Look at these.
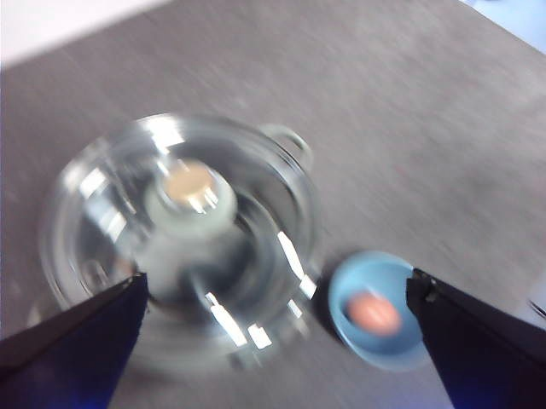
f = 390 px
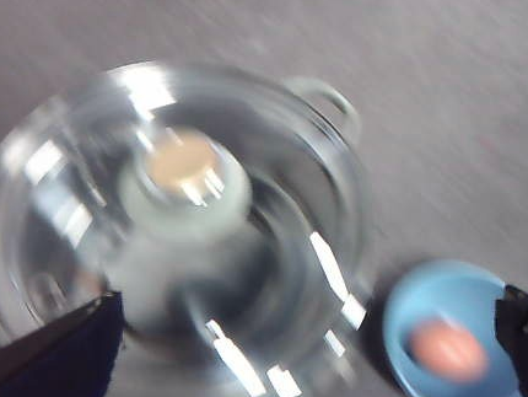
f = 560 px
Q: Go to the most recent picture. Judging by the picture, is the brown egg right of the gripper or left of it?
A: Right.
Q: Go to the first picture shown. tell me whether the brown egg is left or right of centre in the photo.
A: Right.
